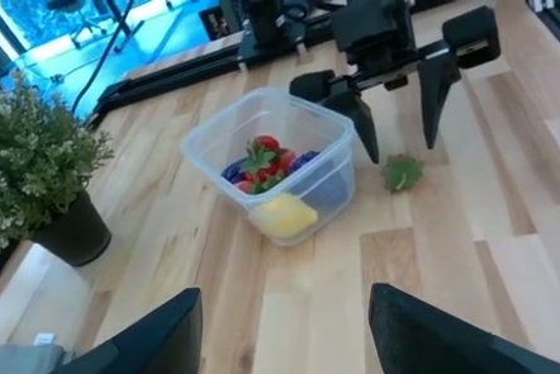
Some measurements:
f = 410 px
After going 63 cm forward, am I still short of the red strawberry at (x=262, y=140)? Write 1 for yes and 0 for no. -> 0
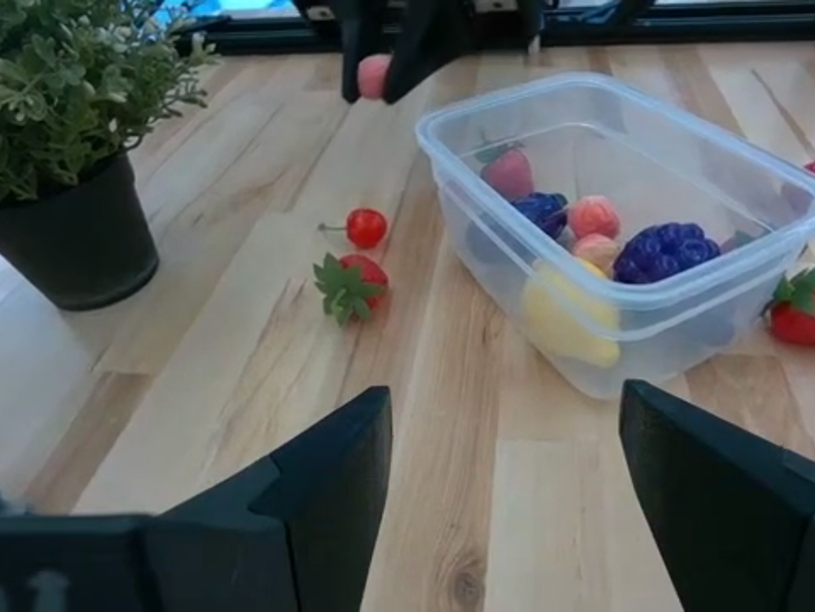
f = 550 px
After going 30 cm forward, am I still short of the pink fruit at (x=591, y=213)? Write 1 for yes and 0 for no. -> 0
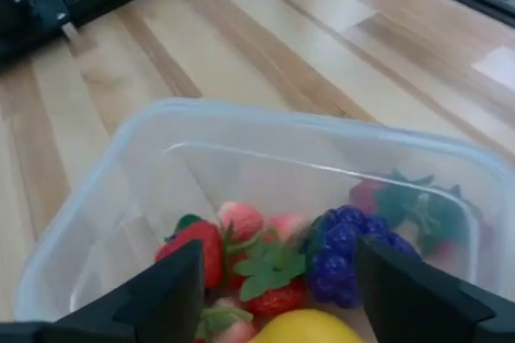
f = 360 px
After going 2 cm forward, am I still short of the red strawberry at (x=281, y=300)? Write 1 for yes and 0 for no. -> 1
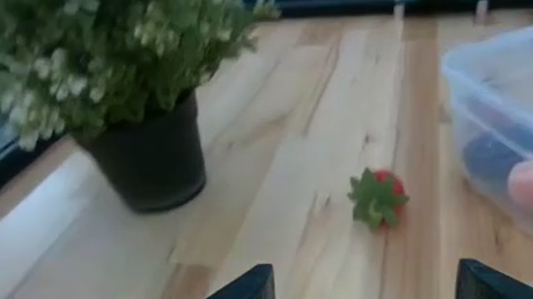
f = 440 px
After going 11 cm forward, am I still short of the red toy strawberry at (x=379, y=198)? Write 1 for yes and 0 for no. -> 1
